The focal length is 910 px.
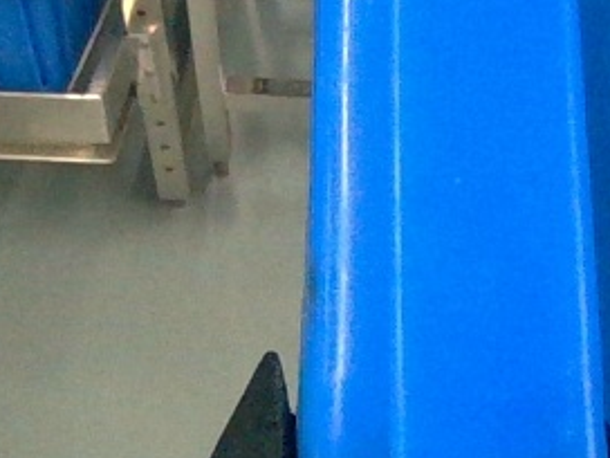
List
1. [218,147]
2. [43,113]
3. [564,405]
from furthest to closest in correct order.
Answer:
1. [218,147]
2. [43,113]
3. [564,405]

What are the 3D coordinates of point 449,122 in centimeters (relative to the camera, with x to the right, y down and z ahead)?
(1.1, -0.8, 6.9)

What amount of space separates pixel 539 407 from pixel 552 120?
0.02 meters

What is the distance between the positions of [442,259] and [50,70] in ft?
3.49

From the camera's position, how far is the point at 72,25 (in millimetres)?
1085

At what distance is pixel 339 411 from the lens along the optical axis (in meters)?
0.07

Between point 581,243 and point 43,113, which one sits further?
point 43,113

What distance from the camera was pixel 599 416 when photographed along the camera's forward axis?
0.217 ft

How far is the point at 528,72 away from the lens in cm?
6.9

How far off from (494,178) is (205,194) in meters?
1.36

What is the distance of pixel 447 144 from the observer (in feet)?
0.23

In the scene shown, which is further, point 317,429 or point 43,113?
point 43,113

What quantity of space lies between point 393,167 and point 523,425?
0.02 m

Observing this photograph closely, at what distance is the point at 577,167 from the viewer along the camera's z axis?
6.8cm

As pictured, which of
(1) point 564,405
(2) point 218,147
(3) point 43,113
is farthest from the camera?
(2) point 218,147

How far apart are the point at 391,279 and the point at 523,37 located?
0.84 inches

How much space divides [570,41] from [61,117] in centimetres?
107.3

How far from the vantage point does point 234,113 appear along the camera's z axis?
1.53 meters

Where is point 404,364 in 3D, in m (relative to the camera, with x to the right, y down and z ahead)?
(0.007, 0.010, 0.068)

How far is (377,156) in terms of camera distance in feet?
0.23

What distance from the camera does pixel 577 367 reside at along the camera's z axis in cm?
6.6

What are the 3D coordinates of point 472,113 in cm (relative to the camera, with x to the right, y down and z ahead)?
(1.3, -0.9, 6.9)
